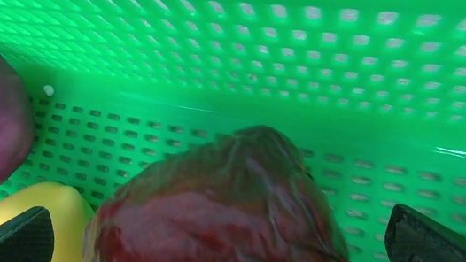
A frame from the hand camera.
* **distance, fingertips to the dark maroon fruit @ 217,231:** 1.2 cm.
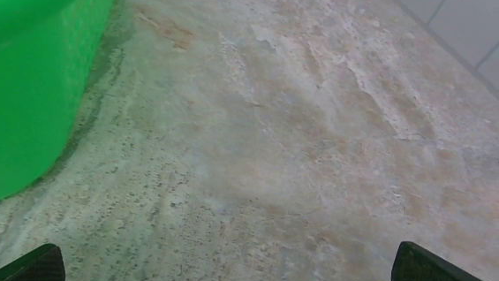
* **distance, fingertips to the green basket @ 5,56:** 7.7 cm.
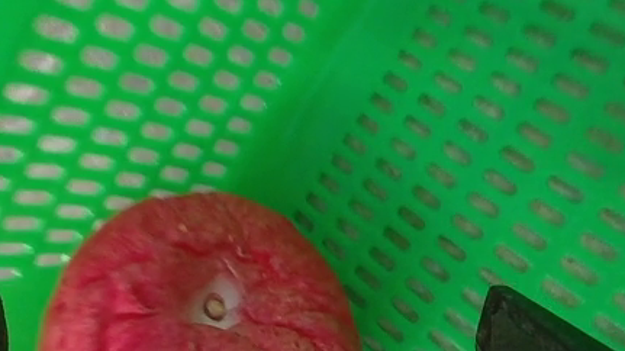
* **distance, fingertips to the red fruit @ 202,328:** 1.5 cm.
